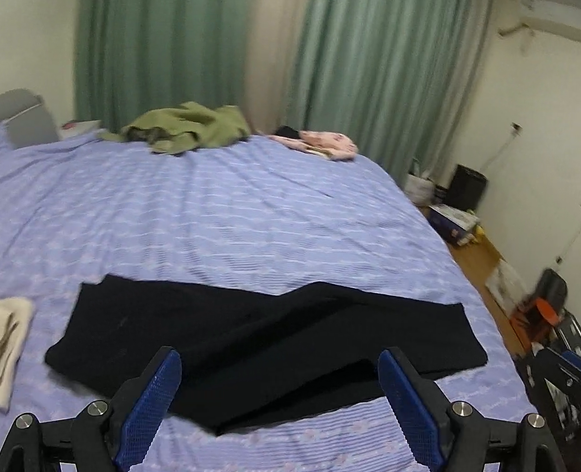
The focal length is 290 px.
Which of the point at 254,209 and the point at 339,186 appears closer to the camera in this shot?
the point at 254,209

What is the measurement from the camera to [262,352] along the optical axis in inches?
17.98

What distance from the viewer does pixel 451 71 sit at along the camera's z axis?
1981 mm

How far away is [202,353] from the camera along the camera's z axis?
1.390 feet

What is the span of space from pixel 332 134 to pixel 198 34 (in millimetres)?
1299

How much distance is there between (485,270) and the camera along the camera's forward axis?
6.240 ft

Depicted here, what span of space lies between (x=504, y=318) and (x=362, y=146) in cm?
173.6

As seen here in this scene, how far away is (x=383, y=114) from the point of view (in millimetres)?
2172

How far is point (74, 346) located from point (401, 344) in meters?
0.64

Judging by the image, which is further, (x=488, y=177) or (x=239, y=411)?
(x=488, y=177)

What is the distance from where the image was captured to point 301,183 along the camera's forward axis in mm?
1043

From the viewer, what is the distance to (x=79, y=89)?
1.66 metres

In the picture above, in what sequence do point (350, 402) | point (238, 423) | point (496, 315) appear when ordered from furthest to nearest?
point (496, 315) → point (350, 402) → point (238, 423)

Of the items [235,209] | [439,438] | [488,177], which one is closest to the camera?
[439,438]

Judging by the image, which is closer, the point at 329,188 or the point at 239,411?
the point at 239,411

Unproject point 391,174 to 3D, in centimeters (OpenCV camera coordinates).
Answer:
(91.2, -57.8, 248.6)

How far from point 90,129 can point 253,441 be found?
7.436ft

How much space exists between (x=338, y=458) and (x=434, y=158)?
106.21 inches

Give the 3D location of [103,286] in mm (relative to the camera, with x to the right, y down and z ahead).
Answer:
(-375, 91, 486)

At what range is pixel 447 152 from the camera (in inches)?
95.59

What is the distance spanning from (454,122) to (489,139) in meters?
0.37

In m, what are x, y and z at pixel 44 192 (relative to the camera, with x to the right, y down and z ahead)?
(-0.843, -0.187, 0.726)

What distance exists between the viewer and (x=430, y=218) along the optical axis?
2.20m
